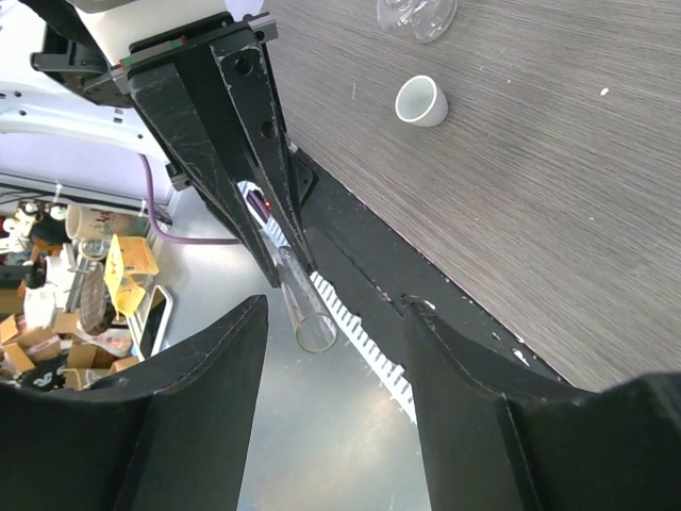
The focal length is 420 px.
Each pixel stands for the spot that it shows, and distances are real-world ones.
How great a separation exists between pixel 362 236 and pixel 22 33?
33.5cm

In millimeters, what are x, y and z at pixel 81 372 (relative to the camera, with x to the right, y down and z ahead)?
(-1875, 841, 2966)

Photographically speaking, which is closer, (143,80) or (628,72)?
(143,80)

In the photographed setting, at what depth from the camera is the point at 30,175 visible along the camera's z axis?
0.701 meters

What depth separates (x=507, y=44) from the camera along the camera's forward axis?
370 millimetres

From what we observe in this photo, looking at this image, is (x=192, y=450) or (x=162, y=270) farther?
(x=162, y=270)

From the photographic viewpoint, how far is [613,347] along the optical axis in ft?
0.950

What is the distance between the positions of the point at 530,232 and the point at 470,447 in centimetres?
30.3

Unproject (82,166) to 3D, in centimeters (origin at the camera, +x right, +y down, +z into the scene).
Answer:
(-46.5, -15.8, 73.8)

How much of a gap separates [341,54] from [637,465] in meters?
0.565

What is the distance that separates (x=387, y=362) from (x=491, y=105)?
0.265 metres

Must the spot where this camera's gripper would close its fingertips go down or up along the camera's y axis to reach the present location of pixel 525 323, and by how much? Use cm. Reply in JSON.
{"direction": "down", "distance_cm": 3.7}

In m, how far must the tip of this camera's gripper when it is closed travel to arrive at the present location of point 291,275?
0.082

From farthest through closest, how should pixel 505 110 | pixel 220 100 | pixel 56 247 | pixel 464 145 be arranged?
1. pixel 56 247
2. pixel 464 145
3. pixel 505 110
4. pixel 220 100

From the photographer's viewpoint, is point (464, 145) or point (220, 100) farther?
point (464, 145)

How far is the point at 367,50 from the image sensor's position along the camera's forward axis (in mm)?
496

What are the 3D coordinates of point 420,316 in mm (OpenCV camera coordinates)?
(23, 18, 120)

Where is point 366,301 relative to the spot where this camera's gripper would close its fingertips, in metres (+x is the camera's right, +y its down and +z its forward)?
(0.029, 0.033, 0.306)

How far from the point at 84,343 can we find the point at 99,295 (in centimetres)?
210.0

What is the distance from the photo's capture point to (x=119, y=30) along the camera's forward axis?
17.9 cm

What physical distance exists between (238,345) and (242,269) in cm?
55.2

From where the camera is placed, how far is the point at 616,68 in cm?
30.5

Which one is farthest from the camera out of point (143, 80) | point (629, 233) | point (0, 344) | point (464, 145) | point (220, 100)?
point (0, 344)

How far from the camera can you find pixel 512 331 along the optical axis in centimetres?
34.1

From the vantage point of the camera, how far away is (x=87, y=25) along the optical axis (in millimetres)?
176

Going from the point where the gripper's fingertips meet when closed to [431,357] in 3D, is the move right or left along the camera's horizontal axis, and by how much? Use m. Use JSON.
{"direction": "right", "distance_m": 0.024}

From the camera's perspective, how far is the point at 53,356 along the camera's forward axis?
3.009m
